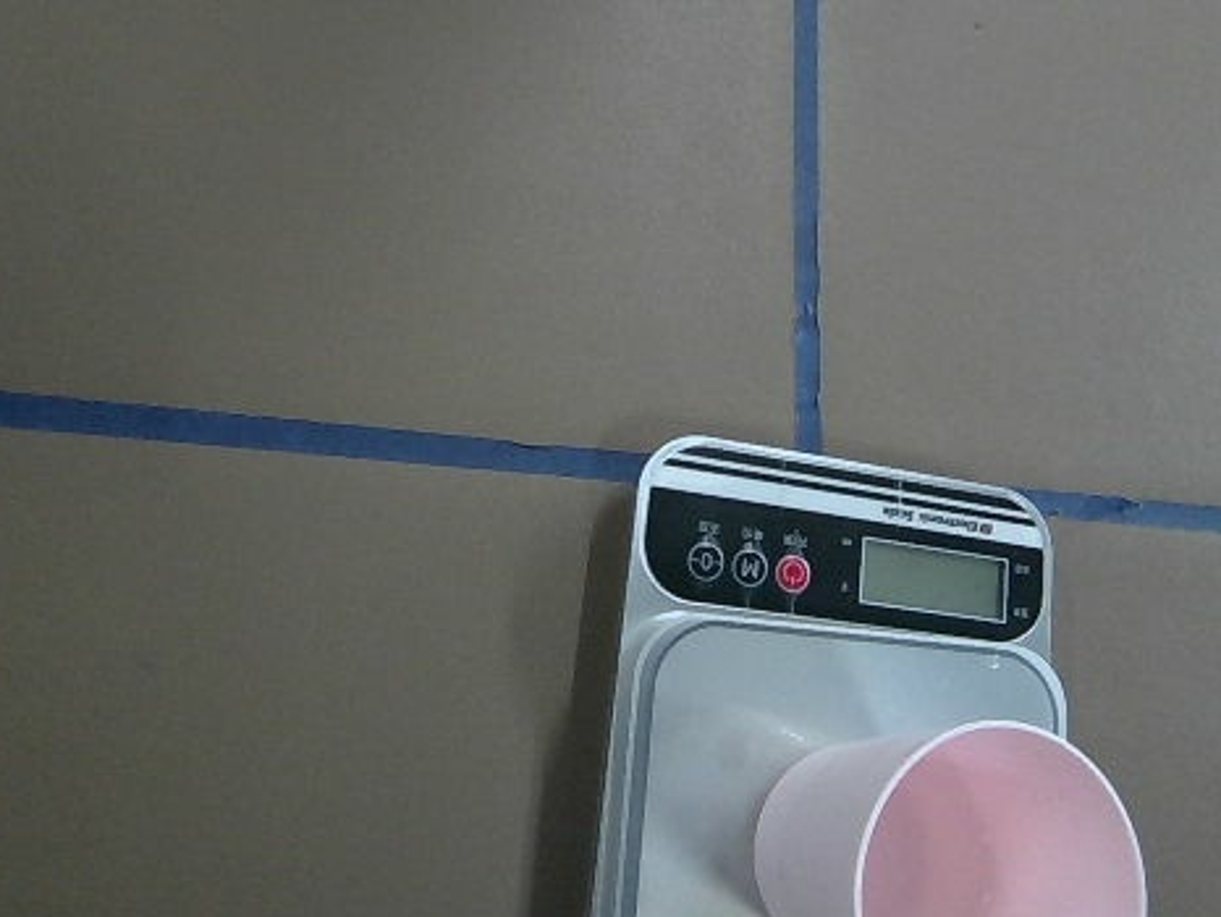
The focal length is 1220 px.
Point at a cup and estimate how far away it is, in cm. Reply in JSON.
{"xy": [976, 847], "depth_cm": 33.4}
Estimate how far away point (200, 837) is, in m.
0.33
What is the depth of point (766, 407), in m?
0.41
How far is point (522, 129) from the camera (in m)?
0.40
